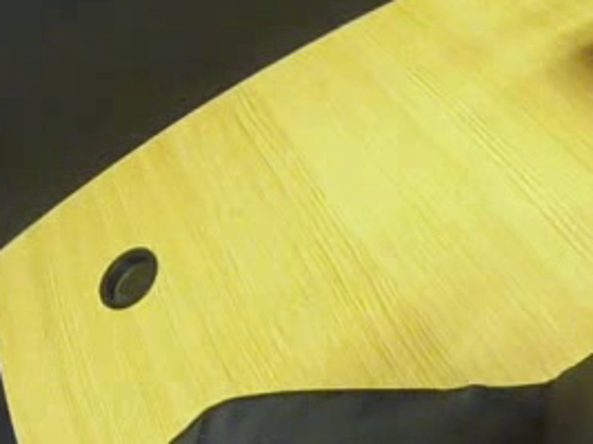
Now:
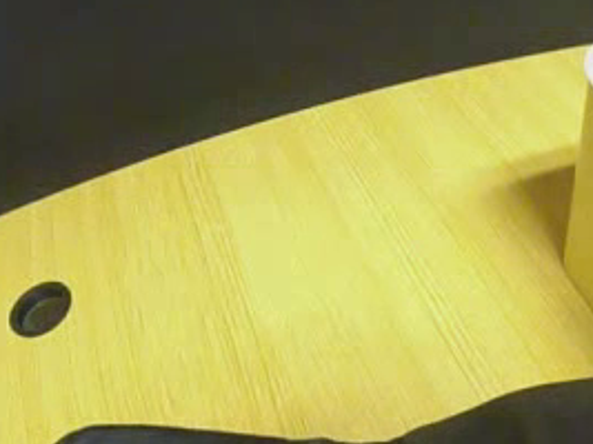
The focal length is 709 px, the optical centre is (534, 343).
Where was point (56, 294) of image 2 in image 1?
[141, 259]
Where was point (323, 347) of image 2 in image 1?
[428, 249]
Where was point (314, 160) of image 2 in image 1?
[367, 72]
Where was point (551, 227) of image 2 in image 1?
out of view
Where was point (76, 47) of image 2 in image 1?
[94, 17]
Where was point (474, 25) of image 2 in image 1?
out of view
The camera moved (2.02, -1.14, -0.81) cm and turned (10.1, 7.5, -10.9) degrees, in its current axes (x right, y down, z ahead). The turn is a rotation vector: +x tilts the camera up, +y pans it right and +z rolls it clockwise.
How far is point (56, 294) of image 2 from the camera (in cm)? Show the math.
In image 1: (141, 259)
Lens distortion: too large to triangulate
Depth ~ 50.1 cm
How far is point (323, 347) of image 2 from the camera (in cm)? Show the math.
In image 1: (428, 249)
Lens distortion: too large to triangulate
Depth ~ 48.9 cm
